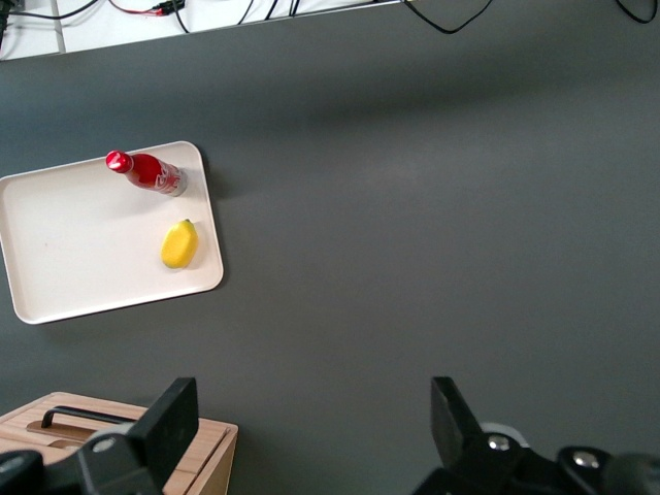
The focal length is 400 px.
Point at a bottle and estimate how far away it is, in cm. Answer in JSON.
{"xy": [142, 169], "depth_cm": 56.1}
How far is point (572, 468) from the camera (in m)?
0.085
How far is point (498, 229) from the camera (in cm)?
71.2
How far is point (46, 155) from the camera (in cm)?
69.5
